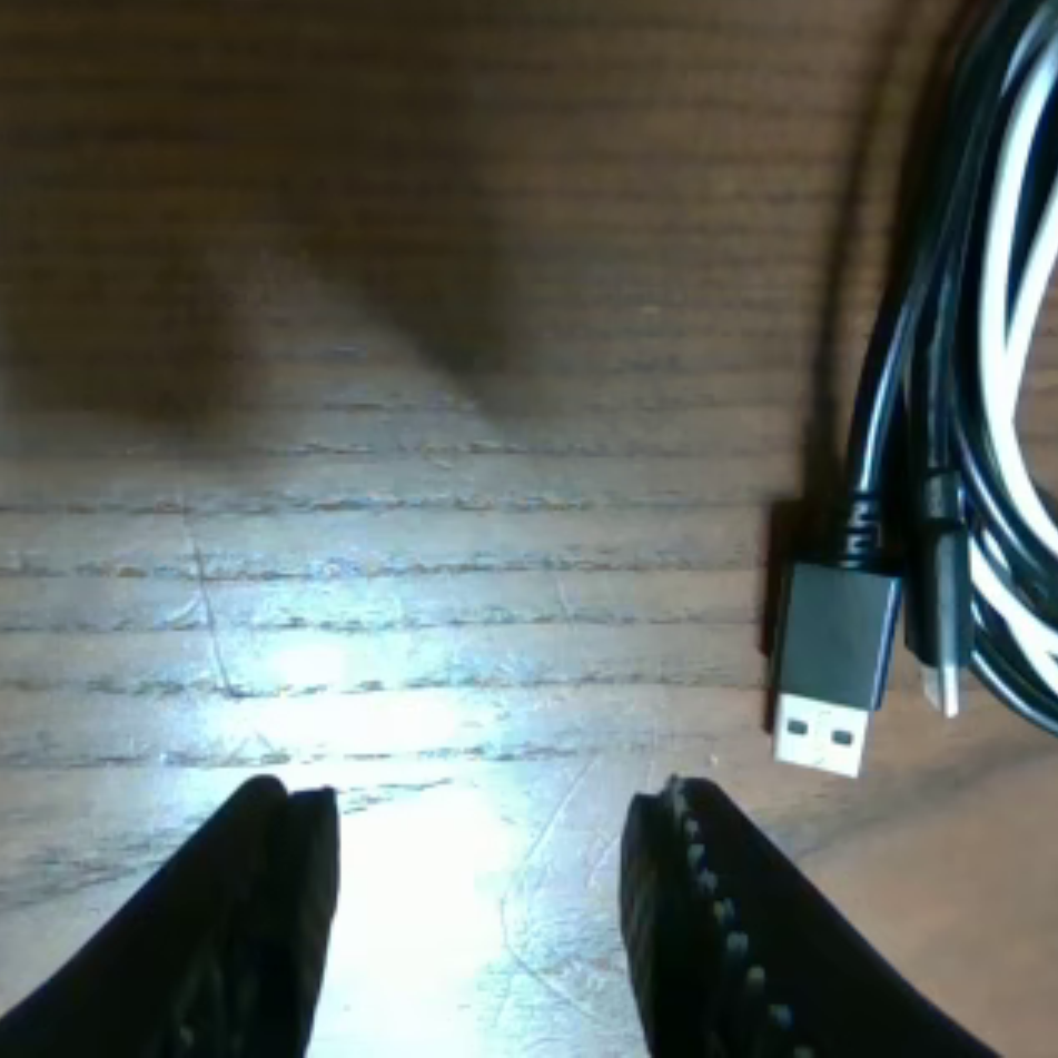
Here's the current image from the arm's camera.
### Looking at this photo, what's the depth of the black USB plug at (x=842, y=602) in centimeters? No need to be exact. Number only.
14

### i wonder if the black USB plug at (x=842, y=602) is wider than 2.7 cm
no

